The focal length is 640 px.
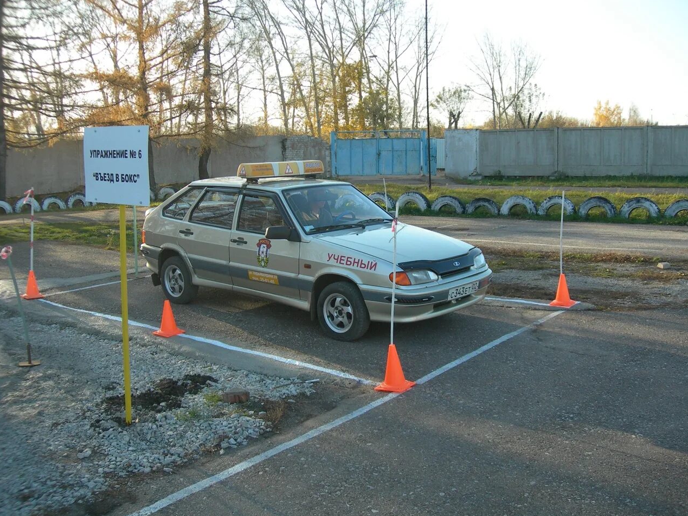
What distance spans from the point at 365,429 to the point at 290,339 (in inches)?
100

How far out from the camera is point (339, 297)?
23.2 feet

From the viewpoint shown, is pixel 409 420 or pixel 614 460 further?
pixel 409 420

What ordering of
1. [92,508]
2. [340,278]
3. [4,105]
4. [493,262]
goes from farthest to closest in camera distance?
[4,105] > [493,262] > [340,278] > [92,508]

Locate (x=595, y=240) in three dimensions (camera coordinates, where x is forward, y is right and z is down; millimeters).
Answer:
(13497, 5274, -370)

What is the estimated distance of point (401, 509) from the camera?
3796mm

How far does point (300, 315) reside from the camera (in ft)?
27.4

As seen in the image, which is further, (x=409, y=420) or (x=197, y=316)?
(x=197, y=316)

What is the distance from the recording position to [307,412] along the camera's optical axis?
5.32 metres

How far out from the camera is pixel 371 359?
6.55m

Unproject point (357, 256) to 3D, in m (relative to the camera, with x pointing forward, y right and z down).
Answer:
(6.87, 0.14, -0.01)

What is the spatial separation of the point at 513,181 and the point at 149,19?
710 inches

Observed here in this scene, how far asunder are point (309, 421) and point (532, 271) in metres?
6.49

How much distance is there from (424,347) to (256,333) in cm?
205

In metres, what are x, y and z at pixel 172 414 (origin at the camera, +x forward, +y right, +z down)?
(5.21, -1.39, 1.27)

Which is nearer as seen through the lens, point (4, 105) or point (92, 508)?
point (92, 508)

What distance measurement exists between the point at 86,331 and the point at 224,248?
1.95m

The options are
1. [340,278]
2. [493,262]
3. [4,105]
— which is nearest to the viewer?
[340,278]

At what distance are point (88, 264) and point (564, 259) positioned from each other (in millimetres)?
9005

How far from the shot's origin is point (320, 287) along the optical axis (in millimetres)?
7290

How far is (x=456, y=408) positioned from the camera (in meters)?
5.26

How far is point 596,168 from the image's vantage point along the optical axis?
30.5 metres

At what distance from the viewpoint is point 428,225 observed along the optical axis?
17.0 m
